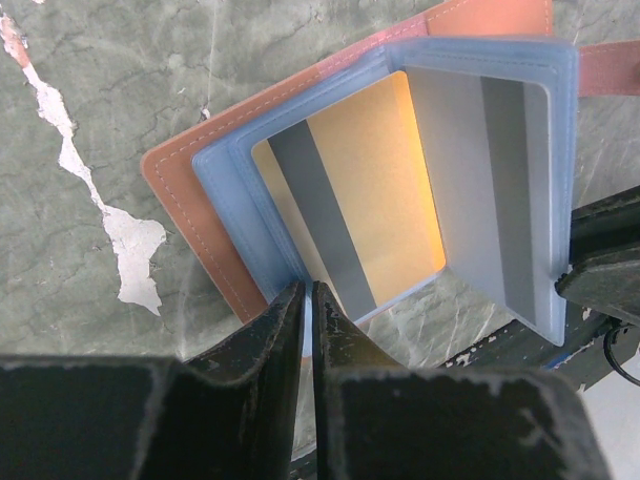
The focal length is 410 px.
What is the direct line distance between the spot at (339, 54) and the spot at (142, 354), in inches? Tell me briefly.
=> Around 4.7 inches.
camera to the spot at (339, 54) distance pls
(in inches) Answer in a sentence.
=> That's 5.1 inches.
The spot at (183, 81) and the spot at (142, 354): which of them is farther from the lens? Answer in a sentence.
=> The spot at (142, 354) is the more distant one.
